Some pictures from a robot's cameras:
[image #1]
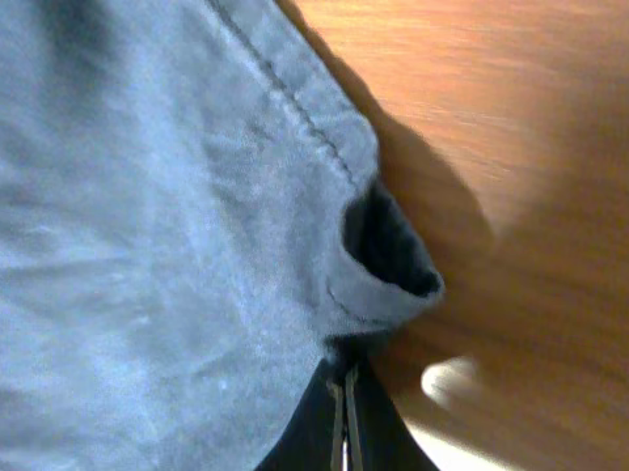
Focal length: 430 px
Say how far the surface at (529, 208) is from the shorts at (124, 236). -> Around 0.129 metres
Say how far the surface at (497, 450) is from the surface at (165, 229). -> Around 0.110 metres
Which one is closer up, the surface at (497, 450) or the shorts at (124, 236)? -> The surface at (497, 450)
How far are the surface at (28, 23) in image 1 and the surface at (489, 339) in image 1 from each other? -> Around 0.179 metres
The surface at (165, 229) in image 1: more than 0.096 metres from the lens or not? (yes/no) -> Yes
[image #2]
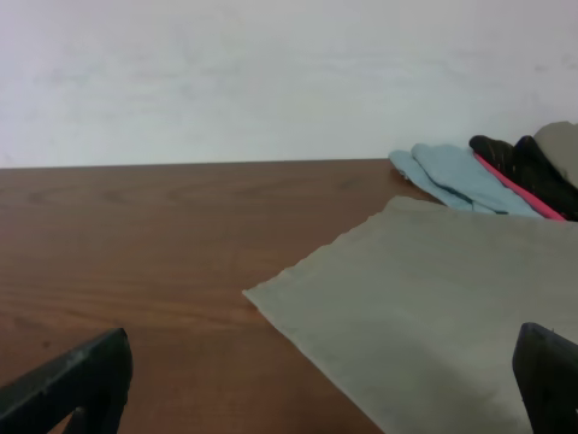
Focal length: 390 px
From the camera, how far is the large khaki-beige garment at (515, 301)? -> Around 0.314 metres
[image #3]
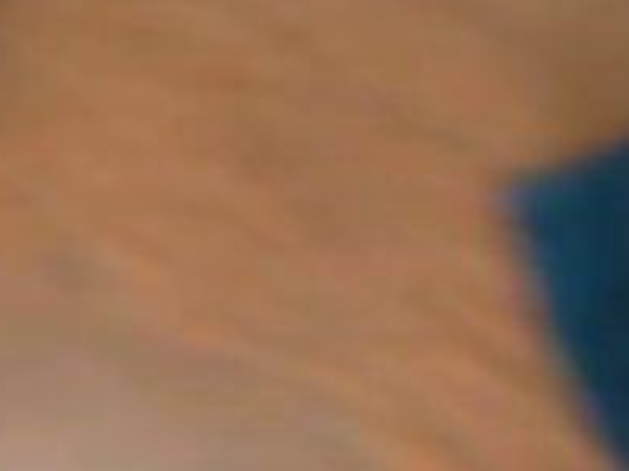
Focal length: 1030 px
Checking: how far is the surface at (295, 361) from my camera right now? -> Around 0.301 metres
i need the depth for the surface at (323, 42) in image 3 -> Around 0.326 metres
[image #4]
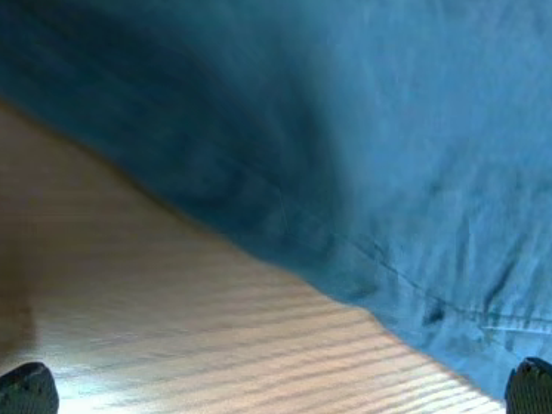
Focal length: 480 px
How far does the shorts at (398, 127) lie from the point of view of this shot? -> Around 0.169 metres
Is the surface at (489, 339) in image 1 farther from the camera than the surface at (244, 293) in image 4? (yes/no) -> No
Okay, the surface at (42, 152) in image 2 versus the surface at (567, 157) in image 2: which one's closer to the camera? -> The surface at (567, 157) in image 2
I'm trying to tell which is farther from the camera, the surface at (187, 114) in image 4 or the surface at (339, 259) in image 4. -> The surface at (339, 259) in image 4
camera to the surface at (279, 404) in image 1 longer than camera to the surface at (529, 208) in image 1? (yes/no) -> Yes
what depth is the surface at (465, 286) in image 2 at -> Around 0.338 metres
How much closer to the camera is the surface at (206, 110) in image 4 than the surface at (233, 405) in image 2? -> 0.139 metres
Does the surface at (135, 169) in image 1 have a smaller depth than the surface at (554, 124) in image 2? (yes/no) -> Yes
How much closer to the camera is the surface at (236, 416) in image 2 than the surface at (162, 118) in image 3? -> 0.063 metres
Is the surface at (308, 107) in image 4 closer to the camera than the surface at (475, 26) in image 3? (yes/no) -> Yes
